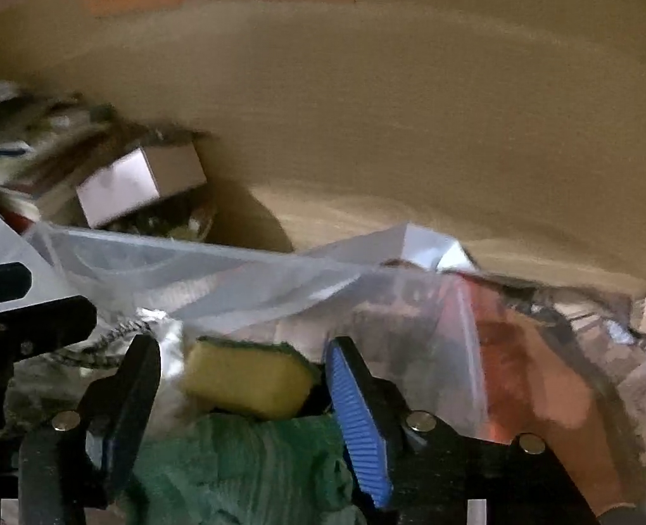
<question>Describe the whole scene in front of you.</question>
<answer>Your black gripper fingers, one showing a ribbed blue pad, reach over a clear plastic bin holding a yellow sponge with a green side, a crumpled green cloth and some crinkled clear plastic. To the left behind the bin are a stack of papers or books and a small pale box, and to the right is some orange-red material beside a patterned surface. A plain brown surface rises behind everything.</answer>
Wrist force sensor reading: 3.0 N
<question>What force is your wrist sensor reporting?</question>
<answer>The wrist sensor is reporting 3.0 N.</answer>
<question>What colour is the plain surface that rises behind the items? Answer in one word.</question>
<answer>Brown</answer>
<question>distance camera the crumpled green cloth at <251, 478>
(in centimetres) Reply in plain English.</question>
<answer>It's 11.2 centimeters away.</answer>
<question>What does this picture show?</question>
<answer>It shows your gripper over a clear plastic bin with a sponge and a green cloth inside, surrounded by assorted clutter.</answer>
